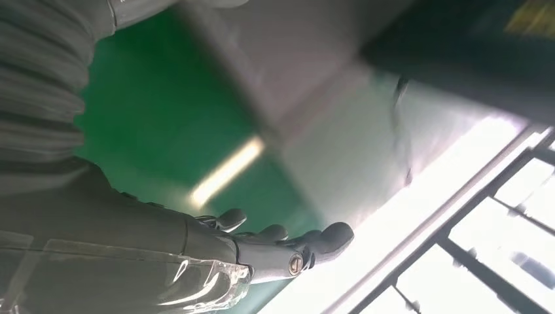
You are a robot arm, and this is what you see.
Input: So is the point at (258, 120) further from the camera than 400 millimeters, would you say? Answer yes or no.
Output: No
